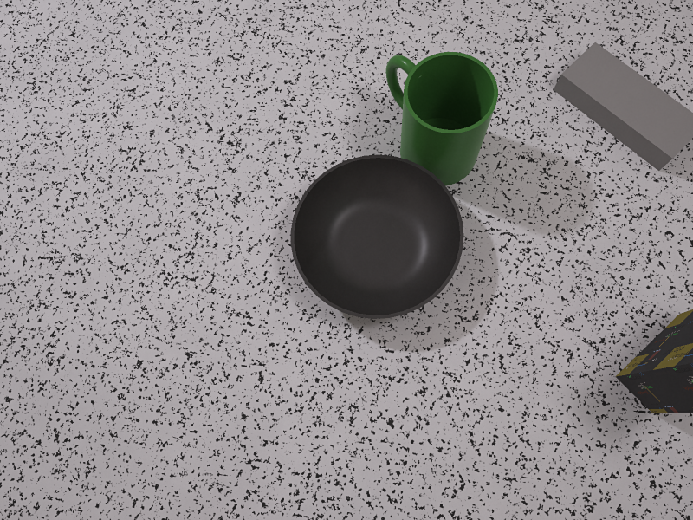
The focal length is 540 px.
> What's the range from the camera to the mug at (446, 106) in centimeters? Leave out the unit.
50
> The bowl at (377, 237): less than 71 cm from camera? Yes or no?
yes
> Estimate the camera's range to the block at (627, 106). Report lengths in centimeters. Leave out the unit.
49
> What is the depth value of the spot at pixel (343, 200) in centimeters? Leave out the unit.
50
